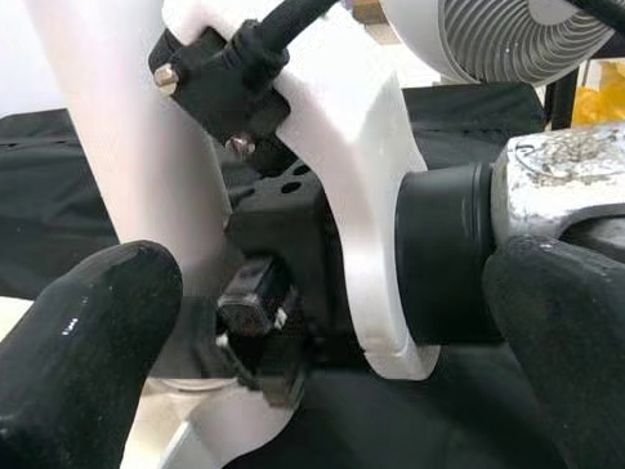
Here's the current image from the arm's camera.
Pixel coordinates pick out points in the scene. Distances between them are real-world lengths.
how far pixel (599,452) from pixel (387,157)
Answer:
7.2 cm
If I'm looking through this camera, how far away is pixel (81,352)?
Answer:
6.4 cm
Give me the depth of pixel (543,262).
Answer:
8.4 cm
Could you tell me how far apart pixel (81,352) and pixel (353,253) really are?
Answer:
6.5 cm
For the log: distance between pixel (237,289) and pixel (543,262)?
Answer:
6.4 cm
